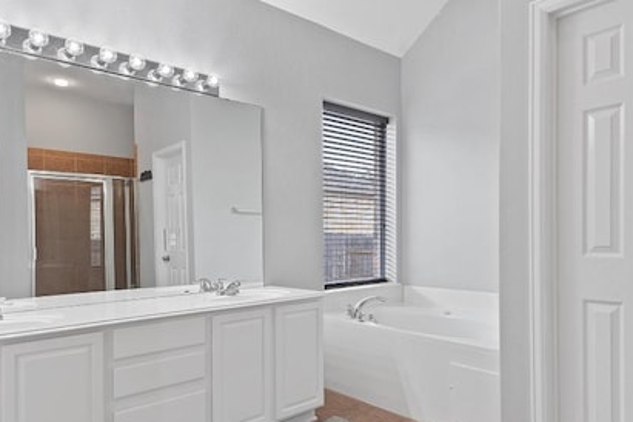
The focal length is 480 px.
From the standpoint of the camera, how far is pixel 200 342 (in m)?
2.19

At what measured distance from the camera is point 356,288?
3.78m

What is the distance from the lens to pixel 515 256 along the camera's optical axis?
2115mm

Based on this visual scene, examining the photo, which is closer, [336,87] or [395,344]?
[395,344]

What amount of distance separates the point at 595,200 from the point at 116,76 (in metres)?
2.33

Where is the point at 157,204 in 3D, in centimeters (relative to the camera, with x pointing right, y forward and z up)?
(-88, 264, 3)

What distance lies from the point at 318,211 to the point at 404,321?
110cm

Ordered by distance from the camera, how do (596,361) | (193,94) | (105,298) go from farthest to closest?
(193,94) → (105,298) → (596,361)

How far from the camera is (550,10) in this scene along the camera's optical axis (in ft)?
6.72

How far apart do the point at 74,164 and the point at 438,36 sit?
2.90 m

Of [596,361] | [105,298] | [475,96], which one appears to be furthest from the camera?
[475,96]

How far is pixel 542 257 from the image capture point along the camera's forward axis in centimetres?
201

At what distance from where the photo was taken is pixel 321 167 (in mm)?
3606

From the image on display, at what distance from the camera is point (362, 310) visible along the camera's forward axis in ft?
12.2

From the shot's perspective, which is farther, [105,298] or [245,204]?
[245,204]

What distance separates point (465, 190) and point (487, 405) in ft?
5.82

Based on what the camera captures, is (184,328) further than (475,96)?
No

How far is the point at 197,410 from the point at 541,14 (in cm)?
226

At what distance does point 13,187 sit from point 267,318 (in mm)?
1337

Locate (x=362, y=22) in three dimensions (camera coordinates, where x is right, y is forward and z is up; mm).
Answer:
(341, 3746, 1406)

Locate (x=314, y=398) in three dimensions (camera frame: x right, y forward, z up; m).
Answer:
(-0.01, 2.65, -1.05)

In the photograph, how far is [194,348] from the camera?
7.10ft

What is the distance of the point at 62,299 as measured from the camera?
226 centimetres
